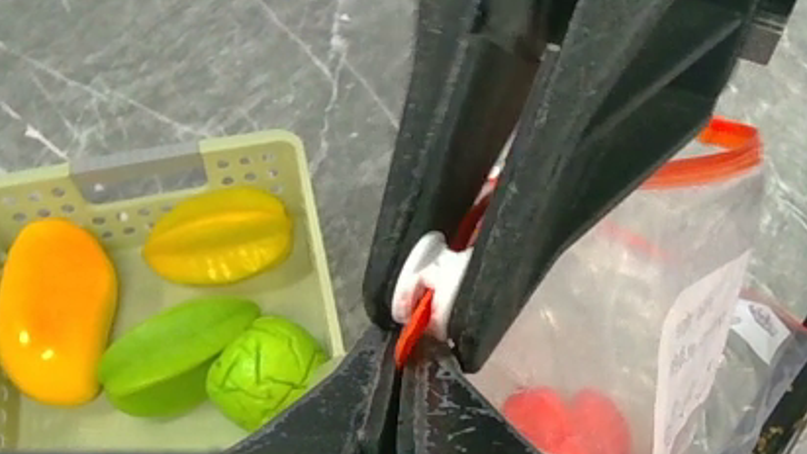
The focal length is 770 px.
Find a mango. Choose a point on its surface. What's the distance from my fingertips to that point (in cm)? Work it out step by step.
Where the fingertips would meet: at (447, 330), depth ≈ 14.9 cm
Mango: at (57, 286), depth ≈ 45.8 cm
Ahead = object depth - fingertip depth = 45.8 - 14.9 = 30.9 cm
Right of the fingertips ≈ -23.1 cm
Down from the fingertips ≈ 1.3 cm
Total distance = √(ahead² + right² + down²) = √(30.9² + (-23.1)² + 1.3²) = 38.6 cm
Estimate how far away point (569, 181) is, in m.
0.12
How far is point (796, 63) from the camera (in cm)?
66.6
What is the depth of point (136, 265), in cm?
51.9
